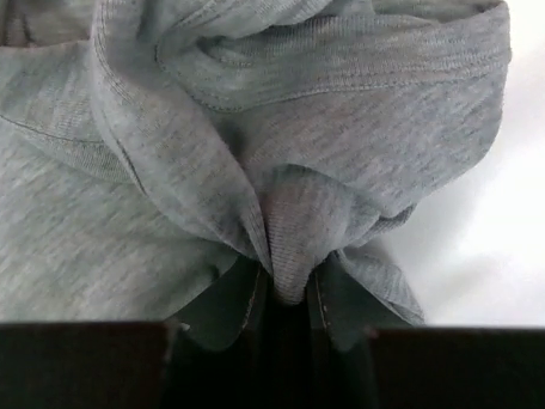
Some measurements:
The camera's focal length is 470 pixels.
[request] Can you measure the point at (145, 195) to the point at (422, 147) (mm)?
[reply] approximately 75 mm
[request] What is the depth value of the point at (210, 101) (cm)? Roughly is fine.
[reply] approximately 13 cm
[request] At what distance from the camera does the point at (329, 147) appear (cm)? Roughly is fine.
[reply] approximately 12 cm
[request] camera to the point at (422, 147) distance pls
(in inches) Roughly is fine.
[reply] approximately 5 in
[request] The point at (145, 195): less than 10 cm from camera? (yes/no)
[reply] no
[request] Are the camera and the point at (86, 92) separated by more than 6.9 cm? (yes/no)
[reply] yes
